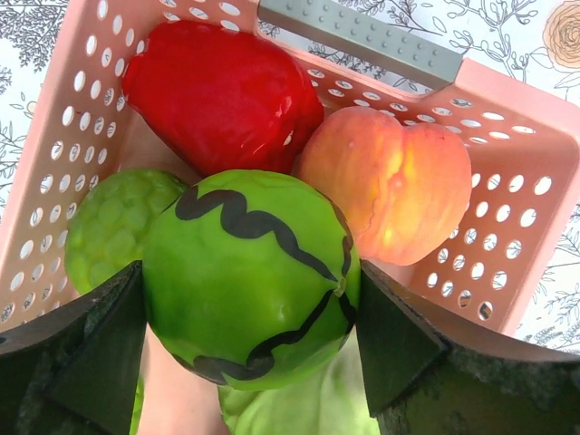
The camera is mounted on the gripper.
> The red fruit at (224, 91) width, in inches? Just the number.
3.2
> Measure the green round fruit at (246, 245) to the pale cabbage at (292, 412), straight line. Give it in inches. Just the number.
3.7
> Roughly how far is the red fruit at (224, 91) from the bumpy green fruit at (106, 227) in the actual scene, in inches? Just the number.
2.9
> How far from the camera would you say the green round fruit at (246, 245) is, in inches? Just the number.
4.1
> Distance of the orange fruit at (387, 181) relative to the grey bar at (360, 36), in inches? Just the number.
2.2
